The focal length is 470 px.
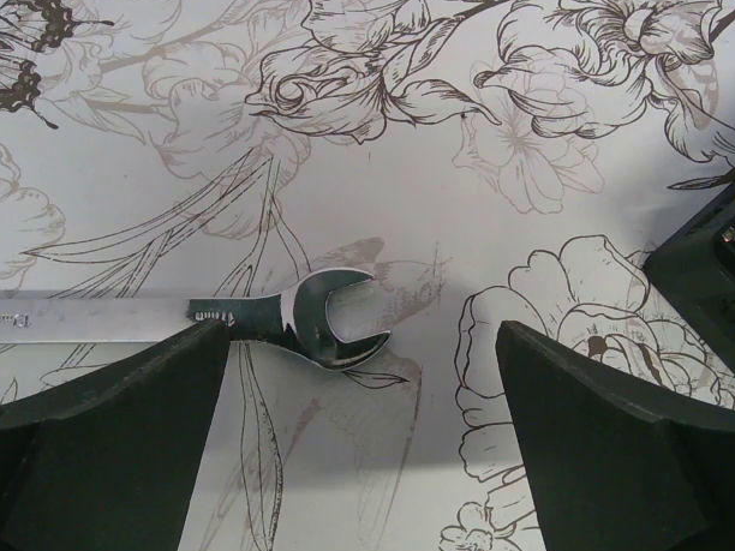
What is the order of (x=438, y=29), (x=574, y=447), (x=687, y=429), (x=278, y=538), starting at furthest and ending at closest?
(x=438, y=29), (x=278, y=538), (x=574, y=447), (x=687, y=429)

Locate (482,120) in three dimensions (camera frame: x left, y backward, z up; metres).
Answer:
(-0.043, -0.174, 0.058)

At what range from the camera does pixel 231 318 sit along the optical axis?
15.8 cm

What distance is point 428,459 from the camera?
0.156 meters

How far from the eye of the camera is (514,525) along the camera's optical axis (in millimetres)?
154

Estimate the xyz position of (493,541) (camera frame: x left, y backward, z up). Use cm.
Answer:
(-4.1, -15.3, -8.7)

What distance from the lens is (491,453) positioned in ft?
0.515

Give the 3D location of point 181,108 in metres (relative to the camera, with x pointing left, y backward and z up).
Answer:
(0.069, -0.172, 0.062)

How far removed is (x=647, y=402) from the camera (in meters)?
0.080

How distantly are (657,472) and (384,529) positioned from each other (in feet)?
0.352

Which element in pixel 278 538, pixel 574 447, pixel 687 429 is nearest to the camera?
pixel 687 429

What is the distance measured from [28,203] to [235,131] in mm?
78

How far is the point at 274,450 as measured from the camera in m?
0.156

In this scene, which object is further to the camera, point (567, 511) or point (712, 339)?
point (712, 339)

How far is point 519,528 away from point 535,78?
0.525ft

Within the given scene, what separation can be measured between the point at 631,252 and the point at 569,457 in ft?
0.328

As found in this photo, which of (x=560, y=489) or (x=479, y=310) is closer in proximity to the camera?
(x=560, y=489)

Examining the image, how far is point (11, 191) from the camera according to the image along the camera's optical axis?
16.6 cm

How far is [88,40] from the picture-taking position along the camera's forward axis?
6.88 inches

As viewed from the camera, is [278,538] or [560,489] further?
[278,538]

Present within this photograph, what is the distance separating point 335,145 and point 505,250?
0.235ft

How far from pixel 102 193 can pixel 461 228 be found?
129 millimetres

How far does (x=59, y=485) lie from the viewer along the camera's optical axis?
0.071m
